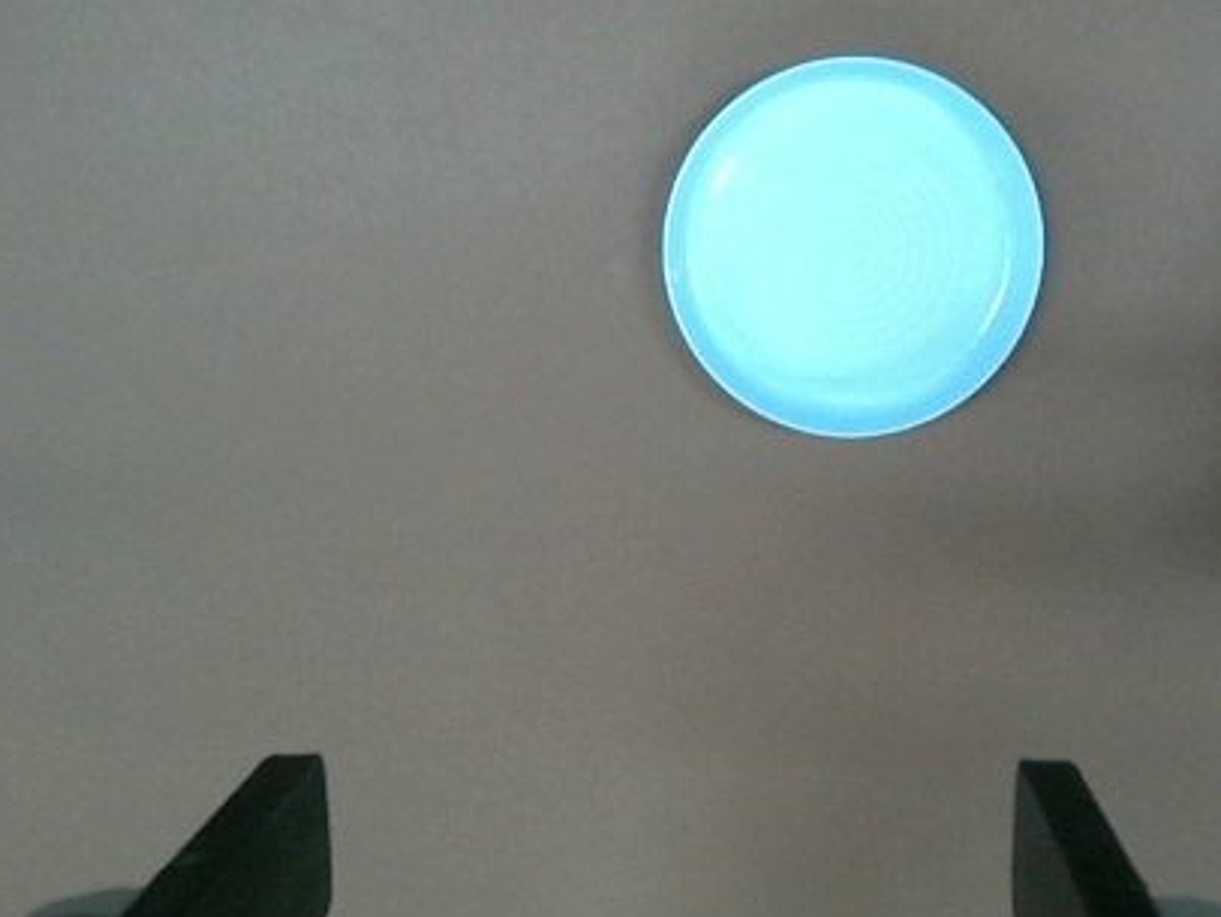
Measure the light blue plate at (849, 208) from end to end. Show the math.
Physical size: about 18.6 cm
Opposite edges: (854, 58), (854, 437)
Size in the image = 437 - 58 = 379 px
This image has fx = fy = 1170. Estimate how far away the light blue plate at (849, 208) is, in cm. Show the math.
Distance from the camera = focal length * physical size / size in the image = 1170 * 18.6 / 379 = 57.4 cm
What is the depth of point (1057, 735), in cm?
62.6
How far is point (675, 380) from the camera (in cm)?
60.5
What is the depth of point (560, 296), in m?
0.60
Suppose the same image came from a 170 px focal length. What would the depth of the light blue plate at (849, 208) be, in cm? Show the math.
Distance from the camera = focal length * physical size / size in the image = 170 * 18.6 / 379 = 8.3 cm
